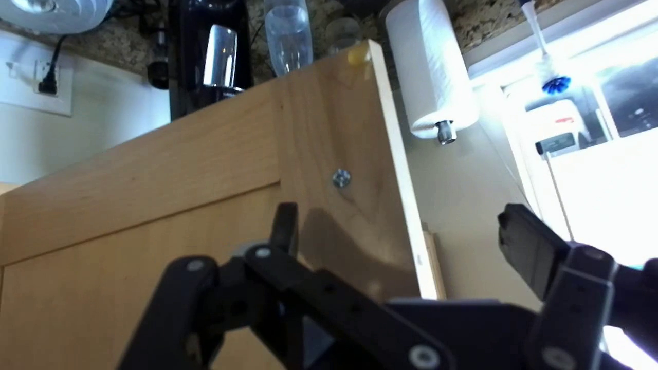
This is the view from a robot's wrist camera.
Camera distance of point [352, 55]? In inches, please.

7.0

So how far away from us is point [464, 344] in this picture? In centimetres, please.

8.3

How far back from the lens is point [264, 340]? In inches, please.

4.4

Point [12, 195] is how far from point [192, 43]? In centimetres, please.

45.4

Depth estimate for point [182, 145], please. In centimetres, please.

21.5

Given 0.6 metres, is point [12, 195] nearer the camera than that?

Yes.

